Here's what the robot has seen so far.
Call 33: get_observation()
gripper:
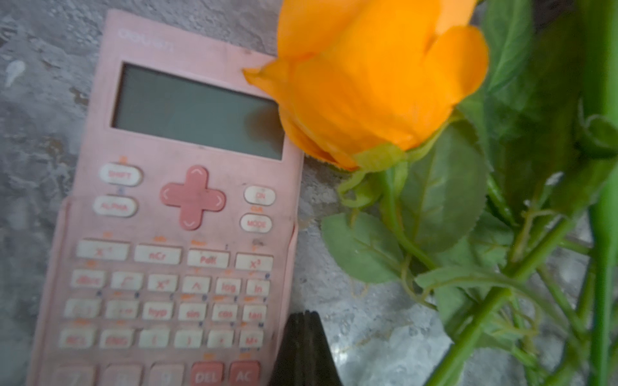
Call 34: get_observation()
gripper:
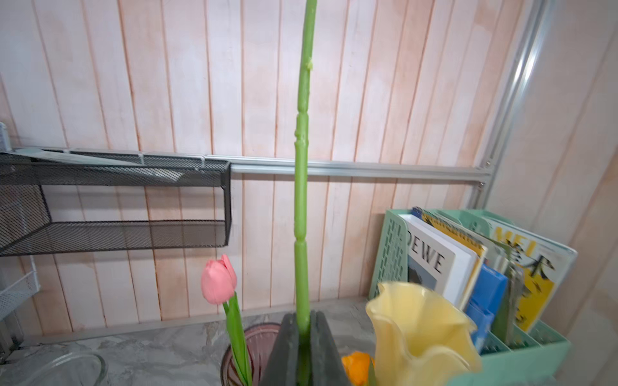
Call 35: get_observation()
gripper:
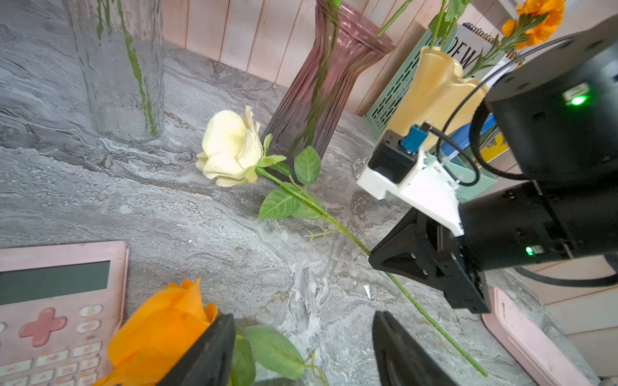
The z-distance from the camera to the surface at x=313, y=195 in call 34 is 22 inches.
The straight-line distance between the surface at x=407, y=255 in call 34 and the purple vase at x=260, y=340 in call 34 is 14 inches.
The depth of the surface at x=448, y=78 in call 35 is 12 inches.
